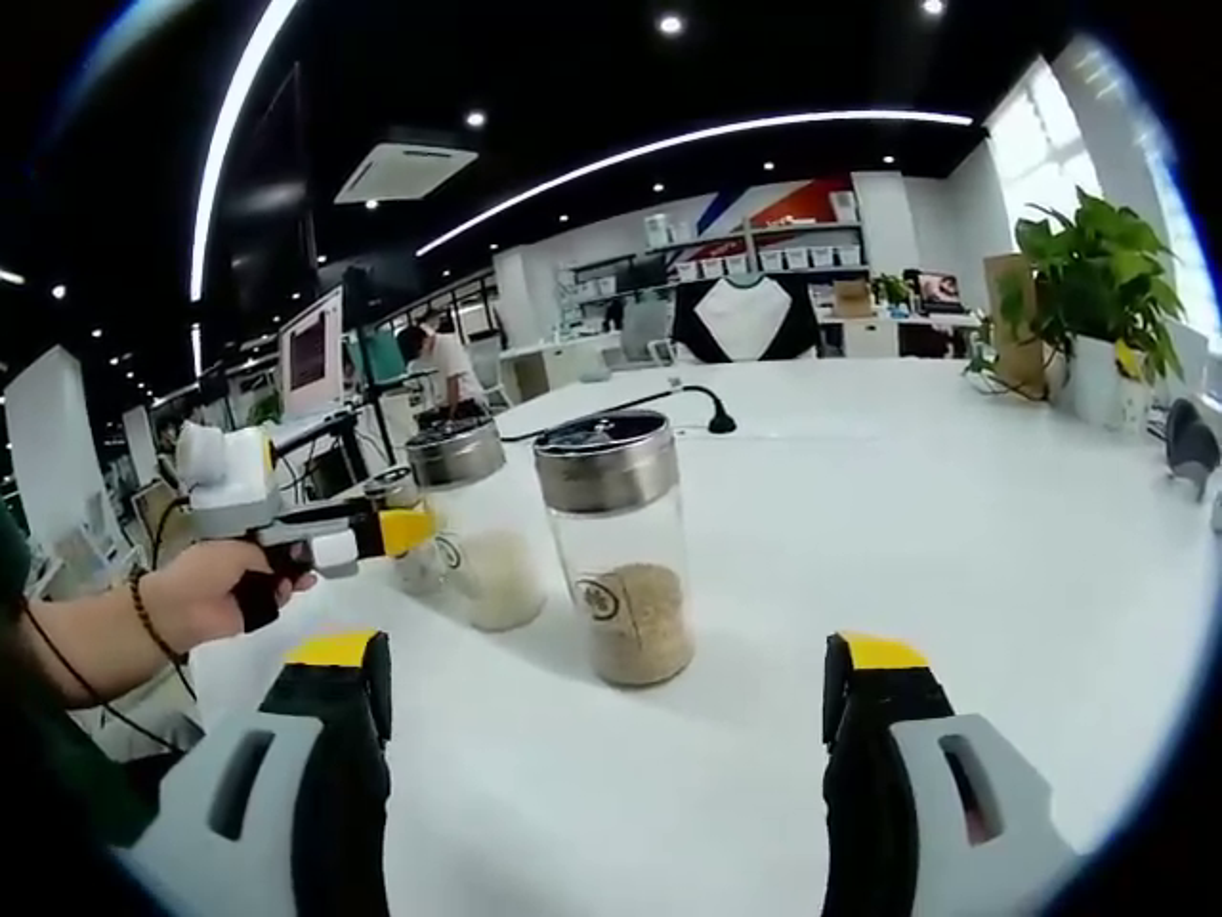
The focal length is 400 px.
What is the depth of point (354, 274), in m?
1.54
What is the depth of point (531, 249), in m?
5.60
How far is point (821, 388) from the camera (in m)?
0.62
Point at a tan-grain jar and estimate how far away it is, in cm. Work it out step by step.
Pixel: (621, 554)
Edge pixels: (562, 565), (682, 534)
Apparent span = √((682 - 562)² + (565 - 534)²) = 124 px
True span ≈ 4.9 cm
Depth = focal length · true span / apparent span = 400 · 4.9 / 124 = 15.8 cm
